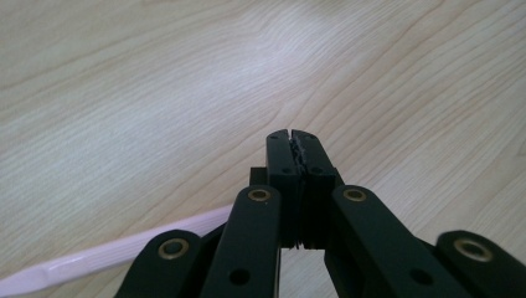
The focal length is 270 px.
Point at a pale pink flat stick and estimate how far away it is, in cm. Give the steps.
Position in the image: (106, 255)
Edges: (113, 241), (120, 262)
Size in the image = √((120 − 113)² + (262 − 241)²) = 22 px
Physical size ≈ 1.2 cm
Depth = focal length × physical size / size in the image = 270 × 1.2 / 22 = 14.7 cm
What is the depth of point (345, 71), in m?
0.177
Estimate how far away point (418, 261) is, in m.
0.052
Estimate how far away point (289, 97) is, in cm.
16.8
